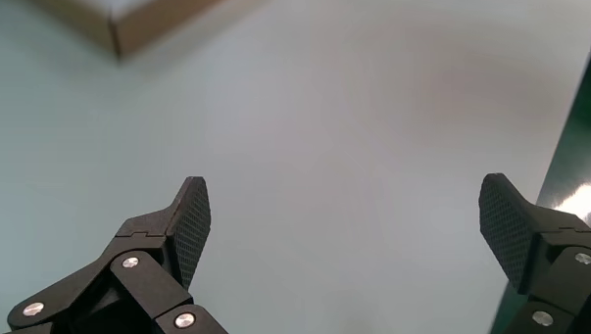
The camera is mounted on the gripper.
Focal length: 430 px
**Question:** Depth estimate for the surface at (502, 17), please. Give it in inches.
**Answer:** 21.7 in

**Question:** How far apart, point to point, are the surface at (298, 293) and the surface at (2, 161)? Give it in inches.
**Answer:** 10.0 in

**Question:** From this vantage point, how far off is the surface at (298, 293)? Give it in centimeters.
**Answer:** 30.8 cm

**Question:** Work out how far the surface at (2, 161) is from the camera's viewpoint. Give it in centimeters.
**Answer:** 34.3 cm

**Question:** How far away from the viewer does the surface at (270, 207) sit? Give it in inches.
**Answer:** 13.7 in

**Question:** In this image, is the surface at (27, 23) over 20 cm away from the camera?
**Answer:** Yes

